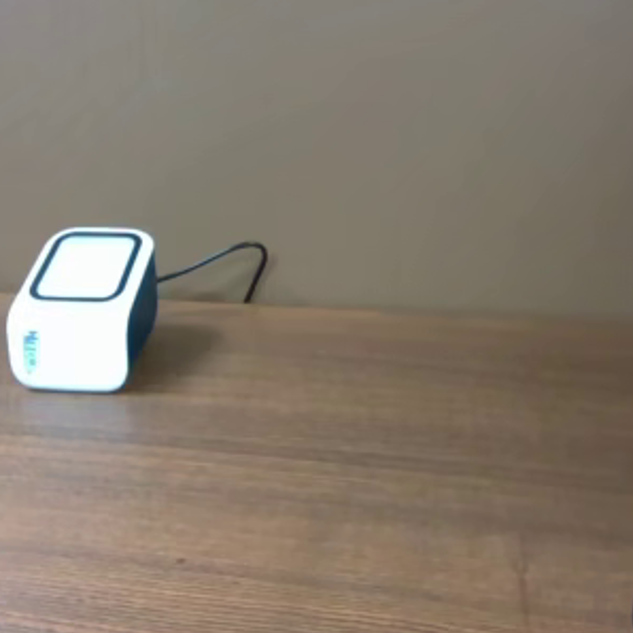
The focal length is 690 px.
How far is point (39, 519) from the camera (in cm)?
37.8
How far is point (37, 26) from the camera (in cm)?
56.0
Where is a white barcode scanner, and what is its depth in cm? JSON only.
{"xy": [83, 311], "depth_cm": 48.6}
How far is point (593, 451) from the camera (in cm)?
43.4
